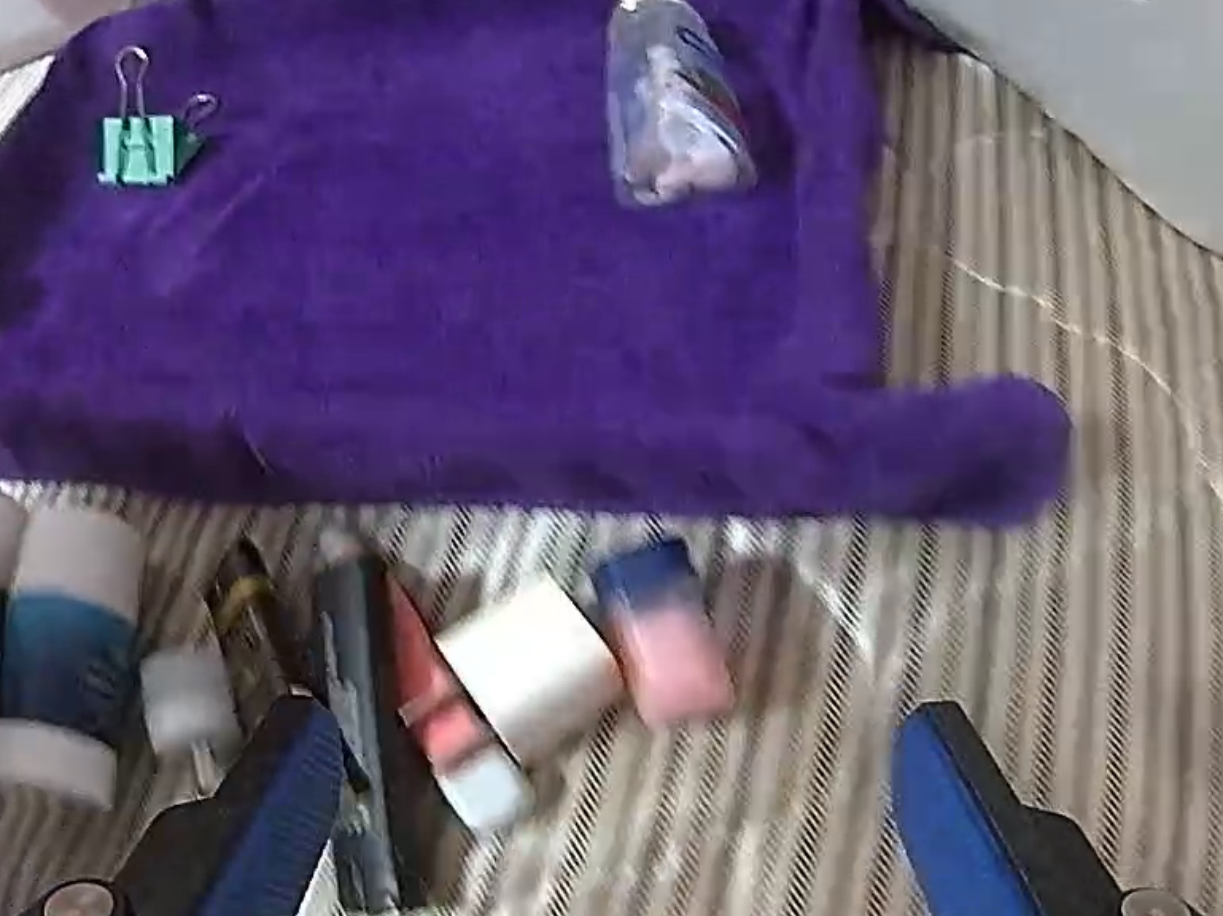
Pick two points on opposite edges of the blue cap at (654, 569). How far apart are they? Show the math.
True size ≈ 2.0 cm
Edge pixels: (593, 588), (690, 558)
Size in the image = sqrt((690 - 593)^2 + (588 - 558)^2) = 102 px
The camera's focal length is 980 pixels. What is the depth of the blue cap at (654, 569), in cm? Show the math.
Depth = focal length * true size / size in the image = 980 * 2.0 / 102 = 19.2 cm
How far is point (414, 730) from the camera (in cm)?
20.0
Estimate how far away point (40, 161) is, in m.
0.338
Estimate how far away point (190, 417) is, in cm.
22.4
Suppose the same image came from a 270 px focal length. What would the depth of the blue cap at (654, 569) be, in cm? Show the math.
Depth = focal length * true size / size in the image = 270 * 2.0 / 102 = 5.3 cm
